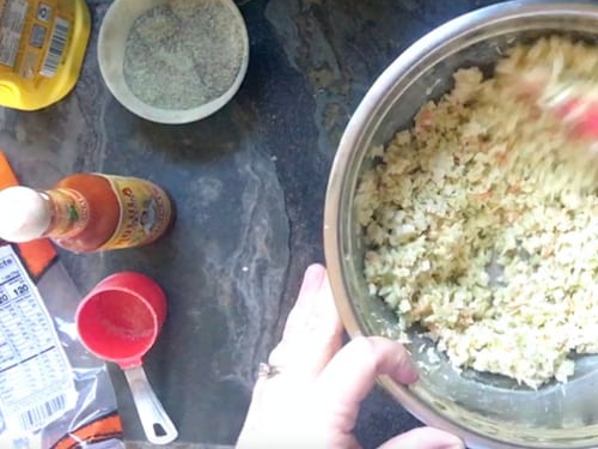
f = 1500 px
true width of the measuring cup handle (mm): 17
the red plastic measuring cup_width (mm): 54
